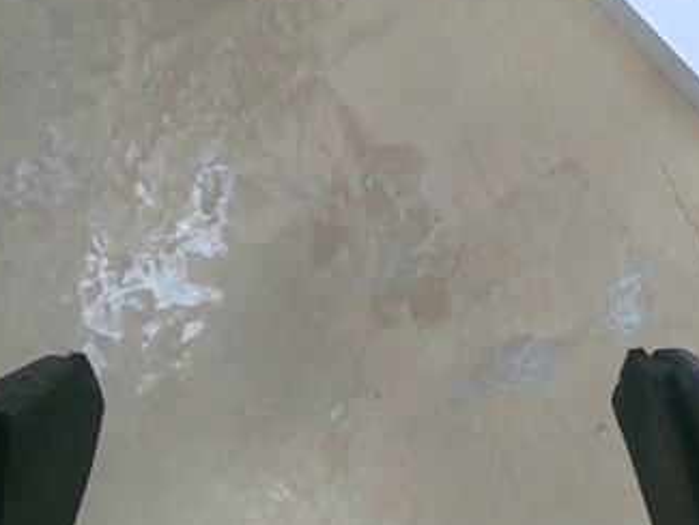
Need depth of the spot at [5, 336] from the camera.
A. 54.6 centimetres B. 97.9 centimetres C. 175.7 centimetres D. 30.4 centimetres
D. 30.4 centimetres
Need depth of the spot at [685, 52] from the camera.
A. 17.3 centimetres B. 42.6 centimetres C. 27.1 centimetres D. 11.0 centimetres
C. 27.1 centimetres
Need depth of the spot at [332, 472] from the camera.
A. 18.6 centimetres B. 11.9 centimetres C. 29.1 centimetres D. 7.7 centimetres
C. 29.1 centimetres
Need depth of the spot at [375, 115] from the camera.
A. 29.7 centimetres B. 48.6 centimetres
A. 29.7 centimetres
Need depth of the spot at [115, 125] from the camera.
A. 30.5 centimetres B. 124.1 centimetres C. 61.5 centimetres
A. 30.5 centimetres
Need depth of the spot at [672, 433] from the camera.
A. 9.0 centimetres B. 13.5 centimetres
B. 13.5 centimetres
